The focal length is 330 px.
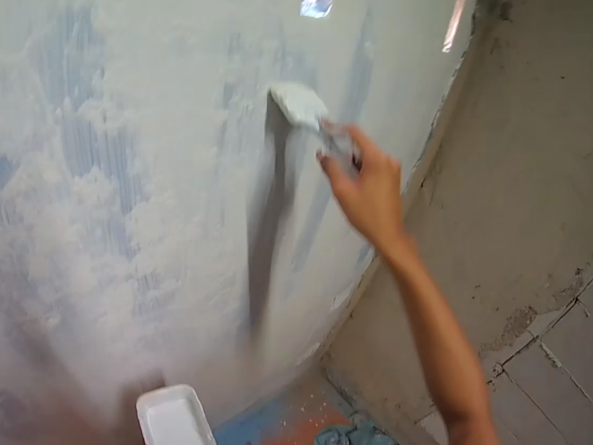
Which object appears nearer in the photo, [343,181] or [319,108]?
[343,181]

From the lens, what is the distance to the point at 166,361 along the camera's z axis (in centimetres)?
60.1

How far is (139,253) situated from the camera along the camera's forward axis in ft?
1.281

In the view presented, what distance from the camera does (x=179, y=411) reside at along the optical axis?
0.508m

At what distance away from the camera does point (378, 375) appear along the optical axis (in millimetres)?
1498

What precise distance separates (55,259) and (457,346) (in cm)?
46.4

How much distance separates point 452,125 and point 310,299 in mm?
664

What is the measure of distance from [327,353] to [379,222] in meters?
1.469

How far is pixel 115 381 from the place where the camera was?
51.9 centimetres

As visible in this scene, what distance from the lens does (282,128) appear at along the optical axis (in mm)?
435

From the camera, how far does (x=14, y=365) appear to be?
310 mm

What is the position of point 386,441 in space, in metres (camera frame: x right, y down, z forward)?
(0.515, 1.119, 1.420)

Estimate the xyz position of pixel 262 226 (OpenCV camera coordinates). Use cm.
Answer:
(-5.6, 0.7, 54.7)

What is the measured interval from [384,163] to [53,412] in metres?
0.708

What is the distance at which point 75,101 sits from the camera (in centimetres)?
22.6

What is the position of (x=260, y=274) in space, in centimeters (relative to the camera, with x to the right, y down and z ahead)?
(-7.1, 10.2, 64.2)

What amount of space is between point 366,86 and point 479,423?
1.645 feet

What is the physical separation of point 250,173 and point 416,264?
24.6 centimetres

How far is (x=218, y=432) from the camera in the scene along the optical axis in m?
1.310
